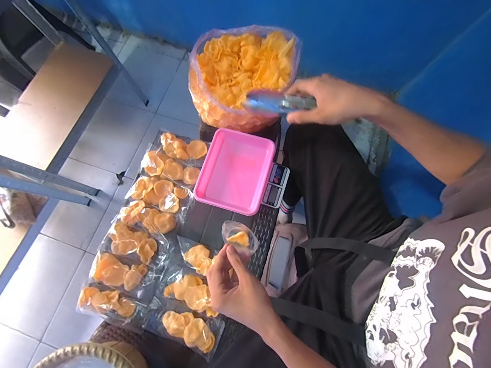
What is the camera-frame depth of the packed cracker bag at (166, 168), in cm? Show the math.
Opposite edges: (142, 158), (197, 178)
Real size across the line of sight ≈ 17.6 cm
Size in the image = √((197 − 142)² + (178 − 158)²) = 59 px
Focal length ≈ 210 px
Distance from the camera = focal length × real size / size in the image = 210 × 17.6 / 59 = 62.6 cm
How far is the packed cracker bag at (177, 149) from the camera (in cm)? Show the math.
Opposite edges: (155, 139), (205, 156)
Real size across the line of sight ≈ 16.4 cm
Size in the image = √((205 − 155)² + (156 − 139)²) = 53 px
Distance from the camera = focal length × real size / size in the image = 210 × 16.4 / 53 = 65.0 cm
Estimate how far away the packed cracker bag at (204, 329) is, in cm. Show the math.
Opposite edges: (146, 312), (219, 341)
Real size across the line of sight ≈ 19.7 cm
Size in the image = √((219 − 146)² + (341 − 312)²) = 79 px
Distance from the camera = focal length × real size / size in the image = 210 × 19.7 / 79 = 52.4 cm
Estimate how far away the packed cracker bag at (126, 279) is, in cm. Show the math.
Opposite edges: (94, 262), (153, 287)
Real size across the line of sight ≈ 16.9 cm
Size in the image = √((153 − 94)² + (287 − 262)²) = 64 px
Distance from the camera = focal length × real size / size in the image = 210 × 16.9 / 64 = 55.5 cm
